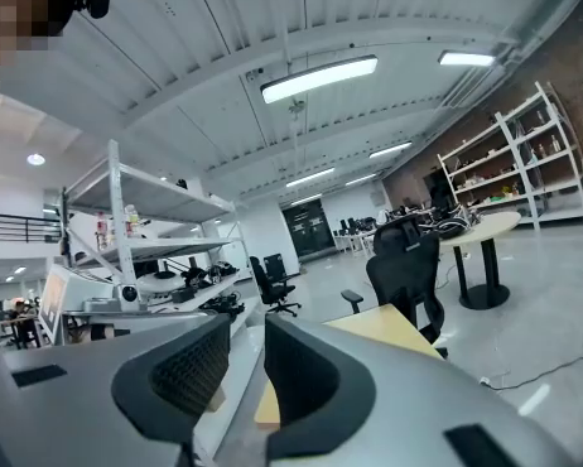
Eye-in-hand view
The depth of the point at (192, 144) is 7.7 ft.
The z-distance from the camera to the point at (264, 134) is 9.4 ft.
The image puts the point at (112, 105) at a depth of 3.6 ft.
The camera is separated from the point at (104, 77) by 2.6 ft.
